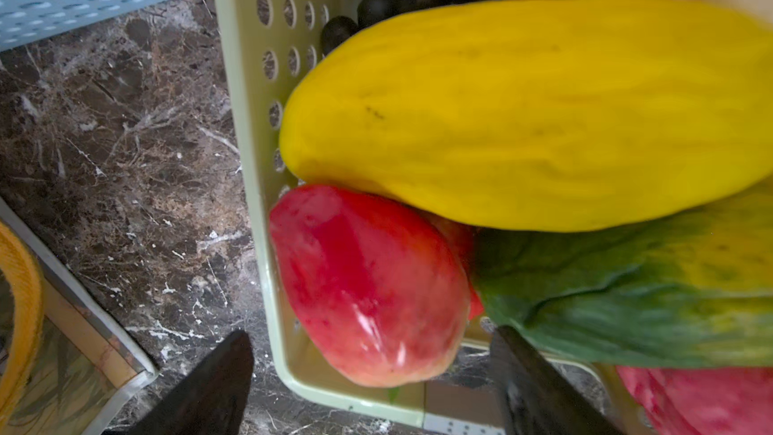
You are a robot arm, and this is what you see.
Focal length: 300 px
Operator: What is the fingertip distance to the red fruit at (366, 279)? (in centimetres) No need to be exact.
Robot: The fingertips are 3 centimetres from the red fruit at (366, 279).
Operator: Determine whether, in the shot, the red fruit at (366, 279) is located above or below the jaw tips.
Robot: The red fruit at (366, 279) appears above the jaw tips in the shot.
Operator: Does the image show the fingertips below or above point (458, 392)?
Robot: In the image, the fingertips are above point (458, 392).
